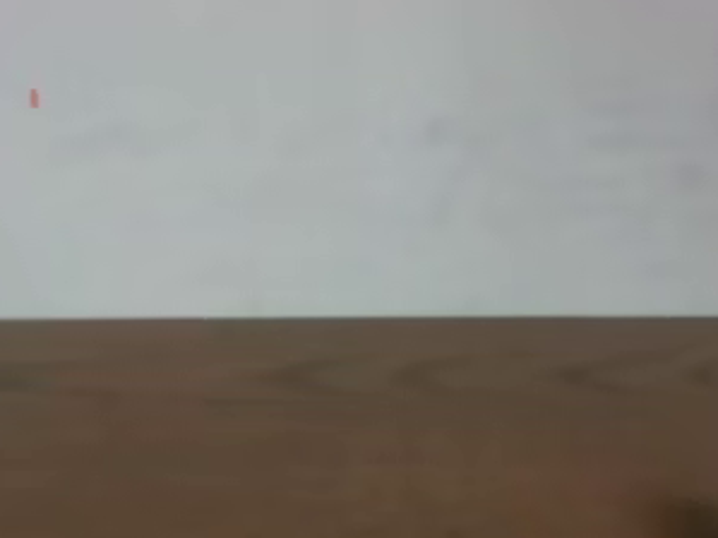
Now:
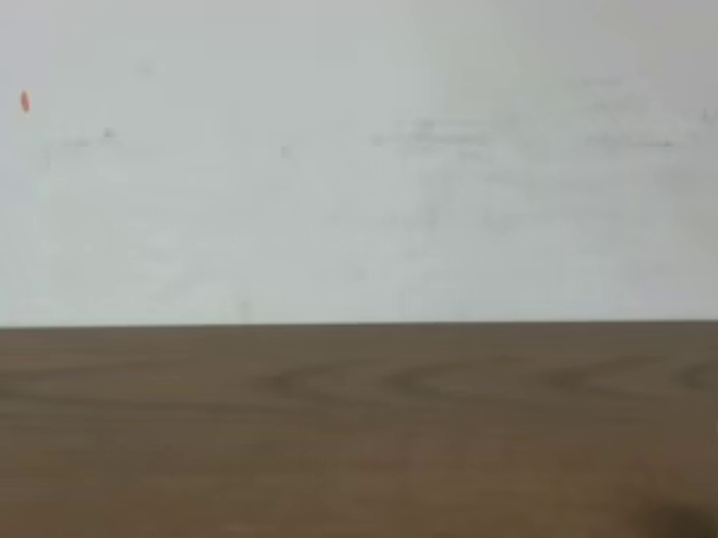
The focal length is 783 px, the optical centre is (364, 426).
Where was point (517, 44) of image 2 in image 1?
[531, 37]
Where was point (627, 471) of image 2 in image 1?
[639, 468]
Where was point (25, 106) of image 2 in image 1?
[32, 105]
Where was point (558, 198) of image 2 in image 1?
[570, 193]
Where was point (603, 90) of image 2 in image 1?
[617, 84]
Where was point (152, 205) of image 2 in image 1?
[163, 197]
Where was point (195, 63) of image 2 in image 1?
[207, 55]
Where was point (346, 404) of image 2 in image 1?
[357, 398]
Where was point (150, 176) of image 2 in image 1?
[161, 168]
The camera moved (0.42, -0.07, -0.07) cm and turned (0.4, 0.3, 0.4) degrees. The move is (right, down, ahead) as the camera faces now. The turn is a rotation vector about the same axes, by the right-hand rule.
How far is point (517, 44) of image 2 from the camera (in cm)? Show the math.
Same point in image 1: (531, 37)
Lens distortion: small
Without the rotation = (531, 37) rotated by (-0.4, -0.3, -0.4) degrees = (523, 43)
Parallax in x = 523 - 517 = 6 px, too small to triangulate
Depth by eye ≈ 52.7 cm
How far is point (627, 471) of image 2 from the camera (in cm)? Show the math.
Same point in image 1: (639, 468)
Lens distortion: small
Without the rotation = (639, 468) rotated by (-0.4, -0.3, -0.4) degrees = (635, 471)
Parallax in x = 635 - 627 = 8 px, too small to triangulate
Depth by eye ≈ 44.7 cm
